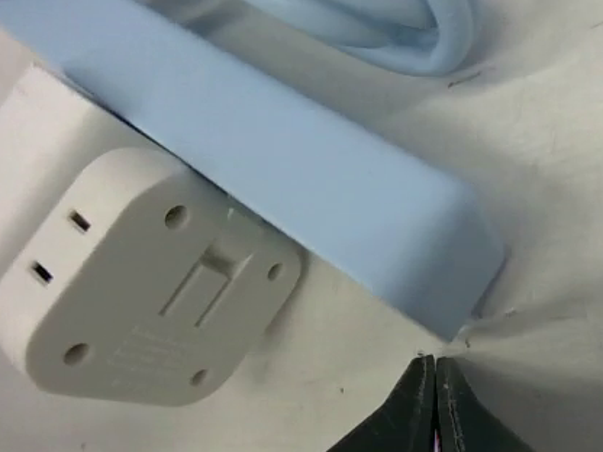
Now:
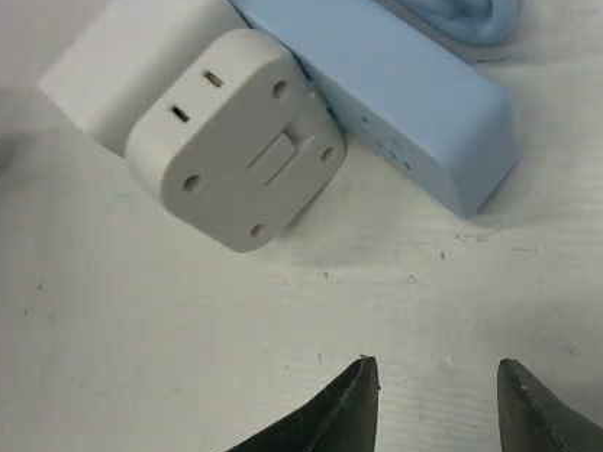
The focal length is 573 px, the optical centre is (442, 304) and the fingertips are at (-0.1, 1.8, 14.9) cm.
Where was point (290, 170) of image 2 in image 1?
[226, 301]
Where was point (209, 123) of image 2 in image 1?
[77, 280]
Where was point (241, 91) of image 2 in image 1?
[113, 233]
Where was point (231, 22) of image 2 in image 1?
[109, 140]
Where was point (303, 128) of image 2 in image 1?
[229, 250]
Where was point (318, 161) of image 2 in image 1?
[264, 282]
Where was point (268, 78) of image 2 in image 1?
[153, 209]
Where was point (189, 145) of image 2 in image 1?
[54, 311]
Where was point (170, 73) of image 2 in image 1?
[33, 218]
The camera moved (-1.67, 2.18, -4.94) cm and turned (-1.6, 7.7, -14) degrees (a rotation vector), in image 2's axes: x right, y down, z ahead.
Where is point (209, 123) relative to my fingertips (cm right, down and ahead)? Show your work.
Same point in image 1: (77, 280)
Lens distortion: small
Corrected for the turn = (77, 280) rotated by (1.6, -7.7, 14) degrees = (-22, 154)
Shift in x = -22 - 209 = -231 px
Pixels from centre = -22 - 442 = -464 px
Depth = (focal length · move right - pixels from centre · move ahead) / shift = (573 · (-1.67) - (-464) · (-4.94)) / (-231) = (-956.91 - 2292.16) / (-231) = -3249.07 / (-231) = 14.1 cm
Right of the camera = (x - centre x) · depth / focal length = (209 - 442) · 14.1 / 573 = -5.7 cm
Down from the camera = (y - centre y) · depth / focal length = (123 - 304) · 14.1 / 573 = -4.5 cm
From the fingertips = (right, down, depth) - fingertips = (-5.7, -4.5, 14.1) - (-0.1, 1.8, 14.9) = (-5.6, -6.3, -0.8) cm
Is that point where the fingertips would close? no
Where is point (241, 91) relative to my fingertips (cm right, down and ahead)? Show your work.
Same point in image 1: (113, 233)
Lens distortion: small
Corrected for the turn = (113, 233) rotated by (1.6, -7.7, 14) degrees = (33, 114)
Shift in x = 33 - 241 = -208 px
Pixels from centre = 33 - 442 = -409 px
Depth = (focal length · move right - pixels from centre · move ahead) / shift = (573 · (-1.67) - (-409) · (-4.94)) / (-208) = (-956.91 - 2020.46) / (-208) = -2977.37 / (-208) = 14.3 cm
Right of the camera = (x - centre x) · depth / focal length = (241 - 442) · 14.3 / 573 = -5.0 cm
Down from the camera = (y - centre y) · depth / focal length = (91 - 304) · 14.3 / 573 = -5.3 cm
From the fingertips = (right, down, depth) - fingertips = (-5.0, -5.3, 14.3) - (-0.1, 1.8, 14.9) = (-4.9, -7.1, -0.6) cm
Is that point where the fingertips would close? no
